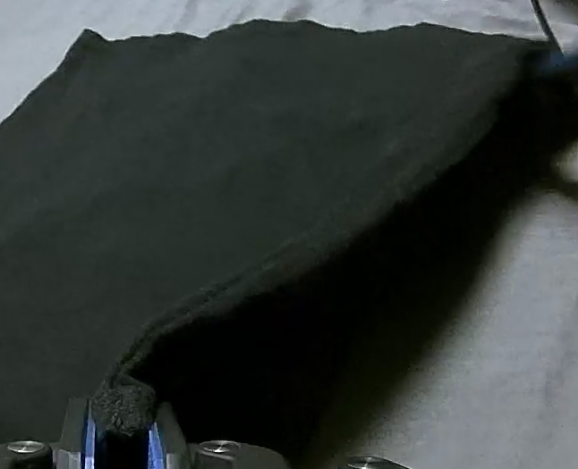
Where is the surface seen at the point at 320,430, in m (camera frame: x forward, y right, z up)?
(0.249, 0.014, -0.073)

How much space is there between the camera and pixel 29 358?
0.941 feet

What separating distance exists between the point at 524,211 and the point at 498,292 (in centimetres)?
5.0

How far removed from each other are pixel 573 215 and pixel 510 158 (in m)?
0.05

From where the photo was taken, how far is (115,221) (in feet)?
1.15

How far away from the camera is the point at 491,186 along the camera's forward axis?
0.32m

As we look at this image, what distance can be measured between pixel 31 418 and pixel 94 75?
0.30m

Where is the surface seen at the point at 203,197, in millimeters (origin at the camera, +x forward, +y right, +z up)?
(355, -45, 19)

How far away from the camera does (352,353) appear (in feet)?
0.89

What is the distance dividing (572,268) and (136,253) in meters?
0.21

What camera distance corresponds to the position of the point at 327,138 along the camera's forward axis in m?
0.37

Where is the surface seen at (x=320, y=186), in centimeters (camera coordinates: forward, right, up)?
(34.0, 1.6, 2.4)

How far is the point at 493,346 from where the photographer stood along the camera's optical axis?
0.864 feet

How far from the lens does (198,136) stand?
0.40 meters

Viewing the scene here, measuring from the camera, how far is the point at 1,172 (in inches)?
16.27

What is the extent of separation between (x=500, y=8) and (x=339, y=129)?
0.17m

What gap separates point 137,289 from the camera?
0.31 meters
